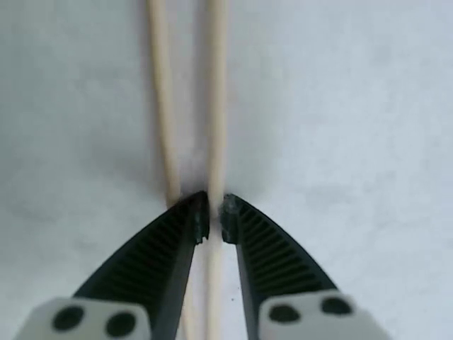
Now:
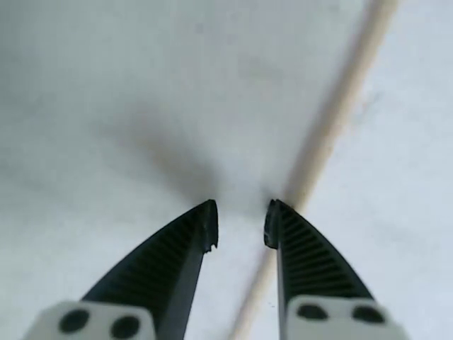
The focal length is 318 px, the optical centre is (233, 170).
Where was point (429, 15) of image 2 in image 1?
out of view
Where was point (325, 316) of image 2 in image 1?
on the gripper
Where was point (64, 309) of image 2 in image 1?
on the gripper
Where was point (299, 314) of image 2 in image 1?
on the gripper
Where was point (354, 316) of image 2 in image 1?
on the gripper
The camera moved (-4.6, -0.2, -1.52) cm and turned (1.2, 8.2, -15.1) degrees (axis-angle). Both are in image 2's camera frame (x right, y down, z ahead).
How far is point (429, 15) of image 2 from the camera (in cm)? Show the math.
In image 1: out of view, so can't triangulate
Depth by eye: about 12.0 cm
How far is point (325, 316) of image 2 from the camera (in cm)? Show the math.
In image 1: it moves with the camera, so can't triangulate
Depth by eye: about 7.5 cm
